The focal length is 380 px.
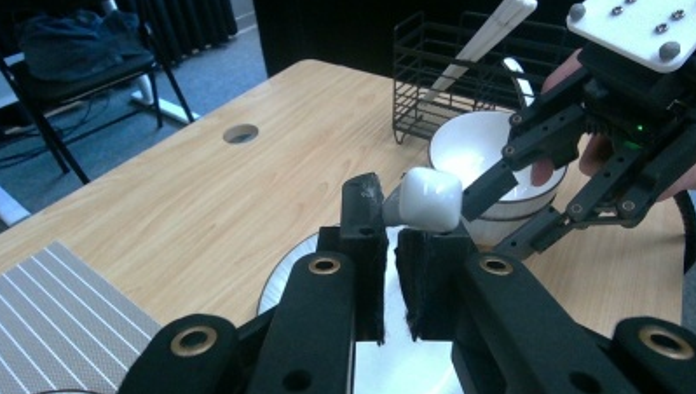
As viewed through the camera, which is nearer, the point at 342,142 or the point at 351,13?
the point at 342,142

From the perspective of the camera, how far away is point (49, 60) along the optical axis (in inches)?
43.46

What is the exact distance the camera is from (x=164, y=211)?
1.386 ft

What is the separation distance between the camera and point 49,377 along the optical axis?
0.29 meters

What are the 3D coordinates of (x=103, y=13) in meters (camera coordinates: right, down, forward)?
(-0.867, -0.654, 1.340)

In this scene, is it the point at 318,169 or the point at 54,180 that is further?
the point at 54,180

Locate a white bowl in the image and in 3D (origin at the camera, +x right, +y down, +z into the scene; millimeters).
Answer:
(470, 149), at (115, -45, 356)

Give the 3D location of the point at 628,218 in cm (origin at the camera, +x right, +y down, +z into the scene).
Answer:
(13.8, 1.1, 18.3)

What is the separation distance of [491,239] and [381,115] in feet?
0.93

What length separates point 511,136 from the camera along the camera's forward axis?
241mm

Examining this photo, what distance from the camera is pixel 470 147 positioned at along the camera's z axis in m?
0.36

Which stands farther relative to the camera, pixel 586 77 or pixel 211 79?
pixel 211 79

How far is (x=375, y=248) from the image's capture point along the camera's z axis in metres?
0.08

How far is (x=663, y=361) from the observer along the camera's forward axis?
1.99 inches

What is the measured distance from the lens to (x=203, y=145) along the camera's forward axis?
0.52 m

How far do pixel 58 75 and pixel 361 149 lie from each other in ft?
3.67

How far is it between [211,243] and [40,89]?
1.12 m

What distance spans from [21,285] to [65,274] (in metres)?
0.04
